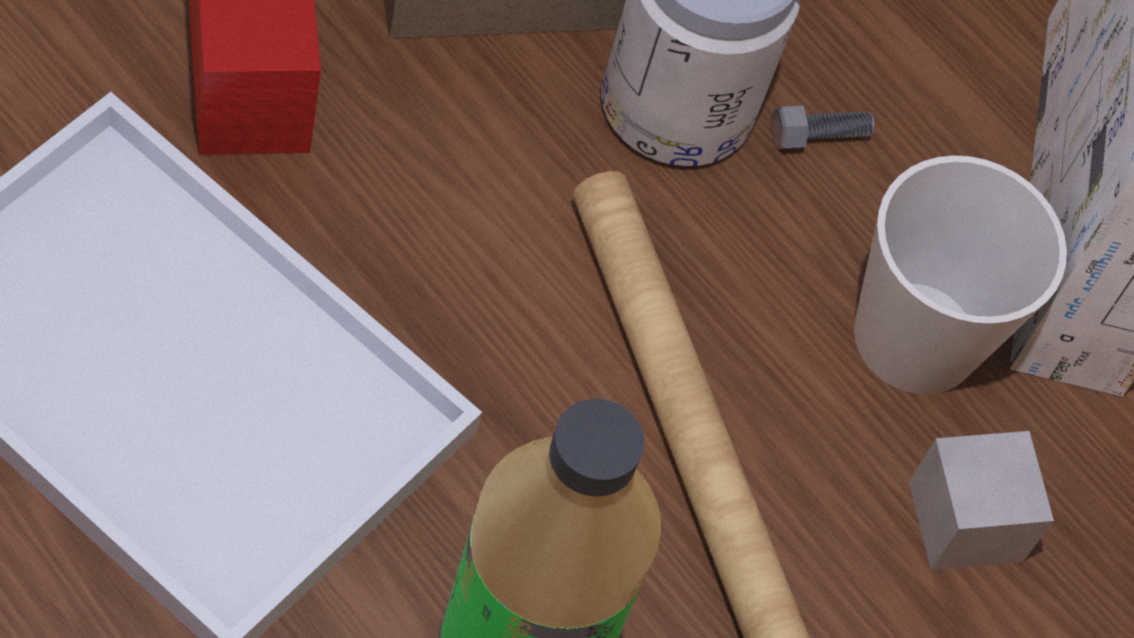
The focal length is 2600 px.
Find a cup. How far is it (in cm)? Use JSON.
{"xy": [959, 264], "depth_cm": 114.1}
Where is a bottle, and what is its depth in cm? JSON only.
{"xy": [560, 534], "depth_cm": 88.4}
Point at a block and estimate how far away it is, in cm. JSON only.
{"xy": [980, 500], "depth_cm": 106.6}
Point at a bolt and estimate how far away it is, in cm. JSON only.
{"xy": [817, 126], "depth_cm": 117.9}
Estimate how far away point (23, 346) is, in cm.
107.5
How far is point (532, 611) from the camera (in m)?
0.911
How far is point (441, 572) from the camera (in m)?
1.058
